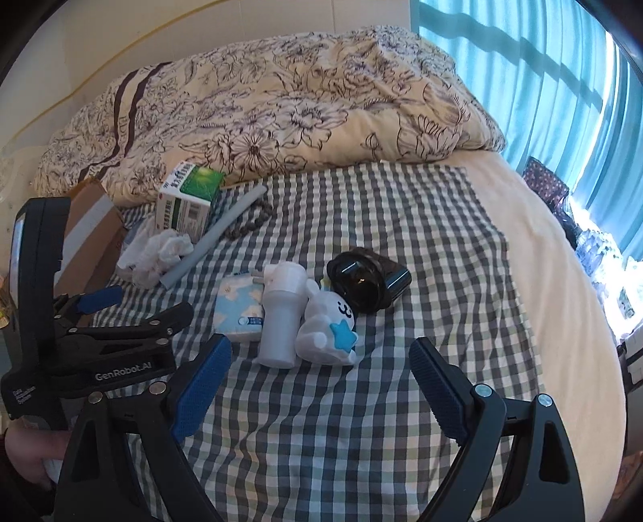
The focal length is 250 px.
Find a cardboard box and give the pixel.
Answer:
[90,237]

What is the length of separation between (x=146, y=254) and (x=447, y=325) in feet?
1.164

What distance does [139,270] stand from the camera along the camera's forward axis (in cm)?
26.2

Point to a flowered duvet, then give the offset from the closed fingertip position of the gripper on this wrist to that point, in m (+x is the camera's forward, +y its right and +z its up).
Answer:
[281, 104], offset (0.274, -0.078, 0.359)

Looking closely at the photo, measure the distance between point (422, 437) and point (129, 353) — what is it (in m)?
0.211

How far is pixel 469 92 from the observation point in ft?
1.269

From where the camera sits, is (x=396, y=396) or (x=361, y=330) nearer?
(x=396, y=396)

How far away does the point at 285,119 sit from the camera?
0.380 m

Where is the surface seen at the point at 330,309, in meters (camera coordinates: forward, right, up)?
(0.199, 0.007, -0.032)

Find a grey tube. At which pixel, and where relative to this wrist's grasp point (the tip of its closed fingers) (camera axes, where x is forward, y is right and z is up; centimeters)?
[217, 237], offset (19.5, -14.6, 8.2)

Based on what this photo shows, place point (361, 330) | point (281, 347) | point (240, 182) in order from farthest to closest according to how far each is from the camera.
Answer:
point (240, 182), point (361, 330), point (281, 347)

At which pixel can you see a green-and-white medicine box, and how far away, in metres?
(187, 198), 0.277 metres

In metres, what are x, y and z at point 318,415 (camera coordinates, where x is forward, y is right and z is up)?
(0.173, -0.002, -0.116)

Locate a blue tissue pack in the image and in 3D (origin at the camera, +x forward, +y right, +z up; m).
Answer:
(239, 309), at (0.230, -0.079, -0.039)

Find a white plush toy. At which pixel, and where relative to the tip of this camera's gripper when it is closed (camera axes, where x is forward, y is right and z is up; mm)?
[329, 325], offset (58, 6, -6)

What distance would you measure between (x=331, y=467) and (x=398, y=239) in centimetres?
24.3

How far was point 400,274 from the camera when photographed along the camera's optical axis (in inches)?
8.66

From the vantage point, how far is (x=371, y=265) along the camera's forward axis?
21.3 centimetres

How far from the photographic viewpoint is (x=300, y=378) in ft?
0.650

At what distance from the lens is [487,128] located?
348mm

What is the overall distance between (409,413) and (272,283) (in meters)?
0.169

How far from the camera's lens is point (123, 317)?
261 millimetres
